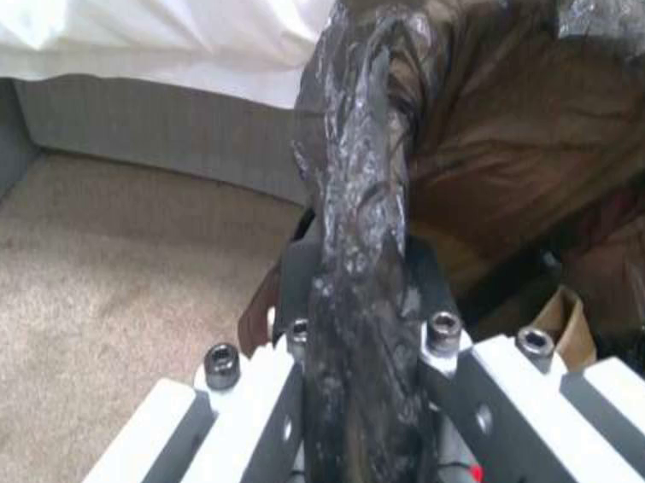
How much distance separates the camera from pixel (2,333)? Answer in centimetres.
44.9 centimetres.
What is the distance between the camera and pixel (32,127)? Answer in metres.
0.565 metres.
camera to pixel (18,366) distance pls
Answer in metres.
0.432 metres.
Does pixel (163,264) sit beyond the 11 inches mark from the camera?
Yes.
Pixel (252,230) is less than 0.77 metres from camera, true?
Yes.
